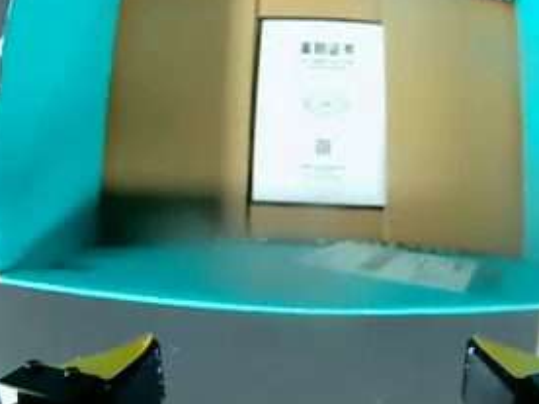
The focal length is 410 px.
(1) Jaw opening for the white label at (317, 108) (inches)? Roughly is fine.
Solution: approximately 4in
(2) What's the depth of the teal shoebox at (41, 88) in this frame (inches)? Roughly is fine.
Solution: approximately 9in
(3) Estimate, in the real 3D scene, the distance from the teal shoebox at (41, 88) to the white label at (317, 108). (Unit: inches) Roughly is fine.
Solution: approximately 9in
